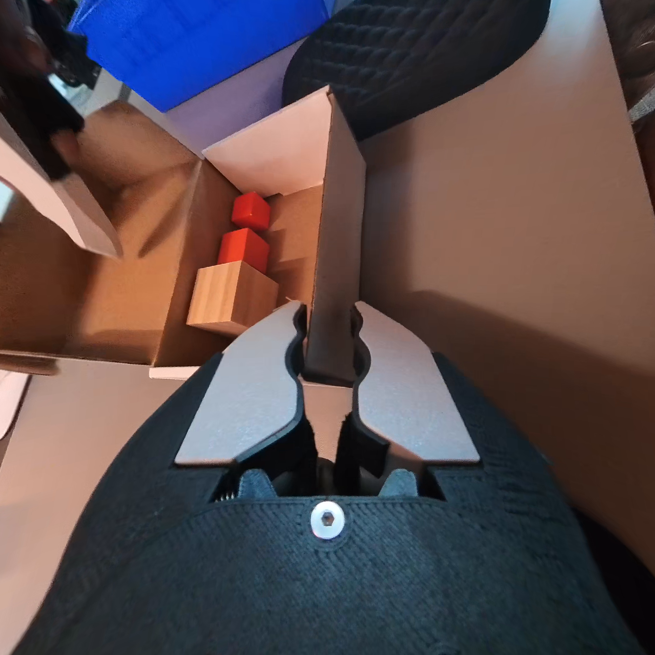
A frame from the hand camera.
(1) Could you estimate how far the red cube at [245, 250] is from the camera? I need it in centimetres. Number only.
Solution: 19.3
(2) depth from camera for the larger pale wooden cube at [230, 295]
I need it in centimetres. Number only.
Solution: 16.6
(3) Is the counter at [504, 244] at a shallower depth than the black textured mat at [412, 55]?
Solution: yes
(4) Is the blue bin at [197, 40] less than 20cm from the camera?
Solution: no
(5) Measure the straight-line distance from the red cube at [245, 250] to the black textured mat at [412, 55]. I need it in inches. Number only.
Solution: 6.4
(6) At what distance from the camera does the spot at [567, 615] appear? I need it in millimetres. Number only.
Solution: 39
